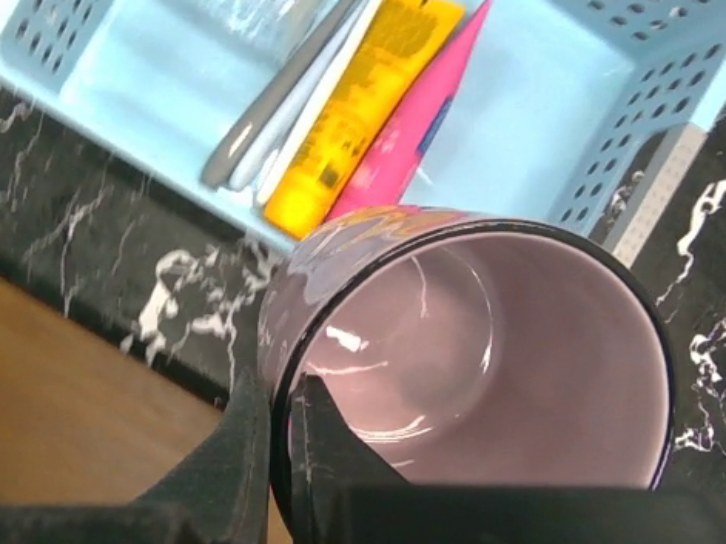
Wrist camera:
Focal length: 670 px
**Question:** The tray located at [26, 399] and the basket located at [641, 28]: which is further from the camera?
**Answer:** basket

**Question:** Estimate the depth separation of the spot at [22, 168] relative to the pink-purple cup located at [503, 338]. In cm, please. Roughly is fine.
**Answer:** 15

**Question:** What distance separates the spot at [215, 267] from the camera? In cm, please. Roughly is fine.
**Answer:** 37

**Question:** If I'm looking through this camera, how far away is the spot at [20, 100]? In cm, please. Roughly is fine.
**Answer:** 34

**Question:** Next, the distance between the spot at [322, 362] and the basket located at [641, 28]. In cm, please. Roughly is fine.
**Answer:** 29

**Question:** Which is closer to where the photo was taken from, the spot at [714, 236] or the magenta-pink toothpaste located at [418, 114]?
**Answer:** magenta-pink toothpaste located at [418, 114]

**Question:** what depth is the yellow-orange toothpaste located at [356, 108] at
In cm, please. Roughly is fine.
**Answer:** 35

